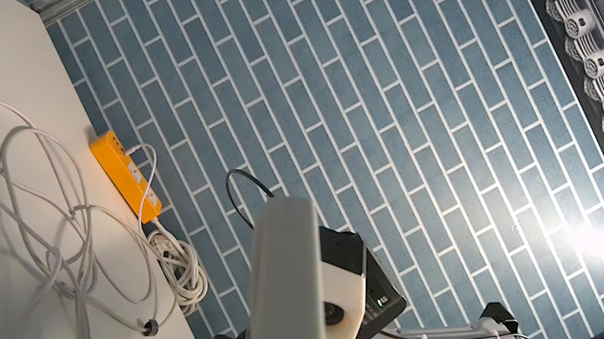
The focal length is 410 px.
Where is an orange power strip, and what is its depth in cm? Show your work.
Position in the image: (130, 180)
Edges: (99, 137), (155, 217)
Size in the image = √((155 − 99)² + (217 − 137)²) = 98 px
True size ≈ 16.0 cm
Depth = focal length × true size / size in the image = 410 × 16.0 / 98 = 66.9 cm
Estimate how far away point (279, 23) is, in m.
0.764
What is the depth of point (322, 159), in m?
0.769
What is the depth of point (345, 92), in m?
0.767
